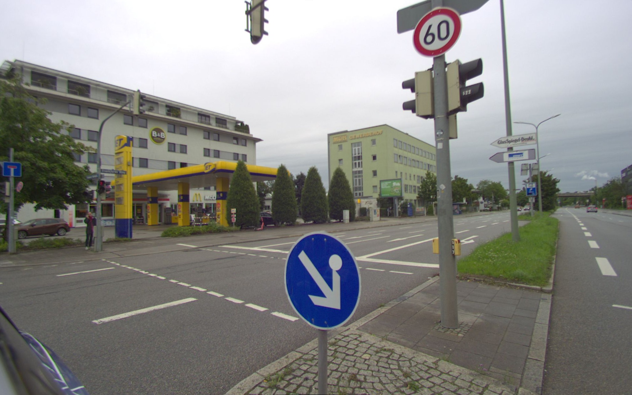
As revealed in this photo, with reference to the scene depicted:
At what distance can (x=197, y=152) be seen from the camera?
5256 cm

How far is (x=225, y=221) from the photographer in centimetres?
3130

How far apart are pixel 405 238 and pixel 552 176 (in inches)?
2542

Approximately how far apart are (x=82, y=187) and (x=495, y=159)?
18430mm

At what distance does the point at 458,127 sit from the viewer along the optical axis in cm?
416

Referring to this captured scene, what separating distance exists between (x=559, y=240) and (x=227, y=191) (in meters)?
26.2

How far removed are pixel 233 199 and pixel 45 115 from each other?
40.8ft

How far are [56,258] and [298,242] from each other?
10.7 meters

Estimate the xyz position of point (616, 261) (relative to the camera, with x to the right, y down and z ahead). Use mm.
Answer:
(8329, 1714, 8947)

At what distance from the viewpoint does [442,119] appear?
4.04 metres

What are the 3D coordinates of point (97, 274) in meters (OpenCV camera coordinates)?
(-6.11, 2.17, 9.39)

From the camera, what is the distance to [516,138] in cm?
997

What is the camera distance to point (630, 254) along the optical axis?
32.5 feet

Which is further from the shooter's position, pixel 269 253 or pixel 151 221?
pixel 151 221

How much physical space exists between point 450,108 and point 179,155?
5107 centimetres

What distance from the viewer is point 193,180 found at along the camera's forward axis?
106 ft

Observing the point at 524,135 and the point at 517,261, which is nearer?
the point at 517,261

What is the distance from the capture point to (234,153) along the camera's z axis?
192 feet

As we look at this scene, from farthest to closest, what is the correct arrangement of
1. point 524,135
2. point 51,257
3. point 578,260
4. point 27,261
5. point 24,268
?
point 51,257 > point 27,261 > point 24,268 > point 524,135 > point 578,260

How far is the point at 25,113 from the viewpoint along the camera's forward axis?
14783 millimetres

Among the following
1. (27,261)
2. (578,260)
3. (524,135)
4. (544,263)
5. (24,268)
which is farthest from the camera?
(27,261)

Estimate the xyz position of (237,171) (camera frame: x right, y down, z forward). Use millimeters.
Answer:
(-5880, -1922, 26151)
